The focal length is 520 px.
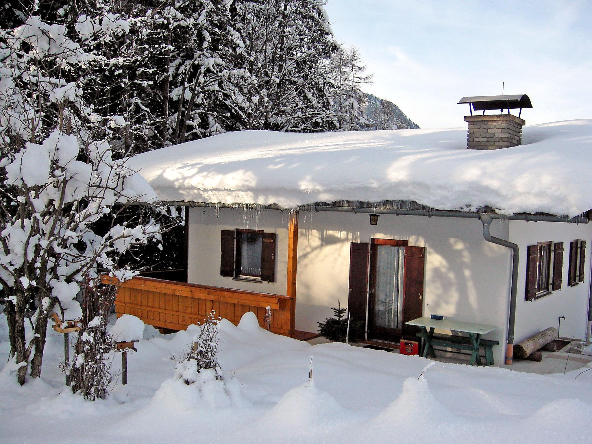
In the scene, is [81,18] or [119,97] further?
[119,97]

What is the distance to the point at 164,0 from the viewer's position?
14289 millimetres

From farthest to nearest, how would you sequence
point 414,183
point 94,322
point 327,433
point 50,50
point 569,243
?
point 569,243 > point 50,50 > point 414,183 > point 94,322 > point 327,433

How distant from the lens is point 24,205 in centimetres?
548

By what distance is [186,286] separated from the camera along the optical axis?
8.90 metres

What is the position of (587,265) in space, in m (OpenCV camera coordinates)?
(6.32, 0.94, 11.38)

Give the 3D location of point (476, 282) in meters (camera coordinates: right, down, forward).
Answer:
(2.62, 0.88, 7.61)

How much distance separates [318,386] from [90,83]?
378 inches

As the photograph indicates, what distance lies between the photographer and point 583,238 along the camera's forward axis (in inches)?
435

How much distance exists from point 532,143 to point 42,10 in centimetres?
1081

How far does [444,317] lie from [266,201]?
3.20m

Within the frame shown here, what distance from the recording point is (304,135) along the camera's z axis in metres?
12.5

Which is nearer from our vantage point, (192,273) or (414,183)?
(414,183)

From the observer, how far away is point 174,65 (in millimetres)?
15352

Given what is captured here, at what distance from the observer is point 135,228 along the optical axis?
590 cm

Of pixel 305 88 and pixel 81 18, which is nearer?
pixel 81 18

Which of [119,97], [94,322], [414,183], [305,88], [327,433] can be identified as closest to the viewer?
[327,433]

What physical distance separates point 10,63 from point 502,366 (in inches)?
316

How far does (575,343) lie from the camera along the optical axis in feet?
29.4

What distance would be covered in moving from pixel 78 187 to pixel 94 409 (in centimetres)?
225

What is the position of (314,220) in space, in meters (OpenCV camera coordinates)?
(0.33, -0.03, 9.16)

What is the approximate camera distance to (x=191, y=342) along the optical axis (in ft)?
23.8

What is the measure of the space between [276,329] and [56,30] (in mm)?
5428
